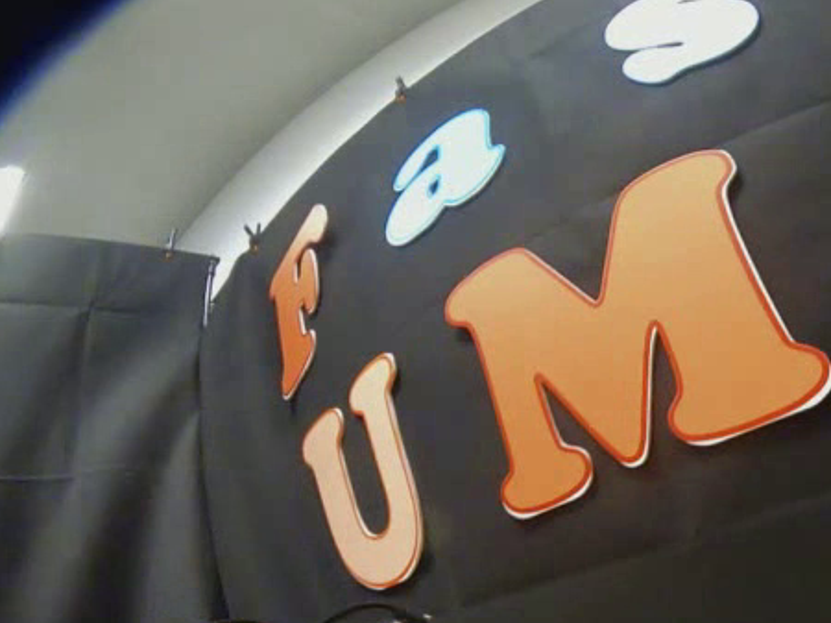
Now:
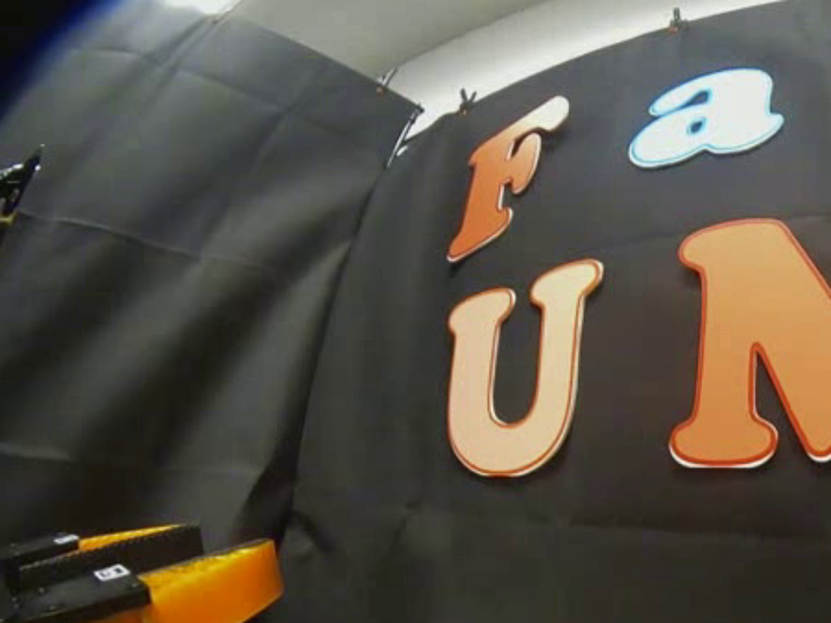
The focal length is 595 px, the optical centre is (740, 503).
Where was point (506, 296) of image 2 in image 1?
[334, 415]
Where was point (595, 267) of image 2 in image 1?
[387, 359]
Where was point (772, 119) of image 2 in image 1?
[495, 151]
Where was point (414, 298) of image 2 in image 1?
[271, 445]
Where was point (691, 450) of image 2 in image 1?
[522, 501]
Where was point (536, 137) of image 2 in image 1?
[311, 252]
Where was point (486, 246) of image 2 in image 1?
[306, 373]
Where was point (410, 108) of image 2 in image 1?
[206, 261]
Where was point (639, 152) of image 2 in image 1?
[395, 231]
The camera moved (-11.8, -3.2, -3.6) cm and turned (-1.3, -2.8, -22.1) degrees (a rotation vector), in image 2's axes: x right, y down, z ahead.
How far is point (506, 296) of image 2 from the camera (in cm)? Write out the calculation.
Same point in image 1: (334, 415)
Lens distortion: too large to triangulate
Depth by eye ≈ 78.7 cm
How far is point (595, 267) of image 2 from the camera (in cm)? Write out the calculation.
Same point in image 1: (387, 359)
Lens distortion: too large to triangulate
Depth by eye ≈ 70.5 cm
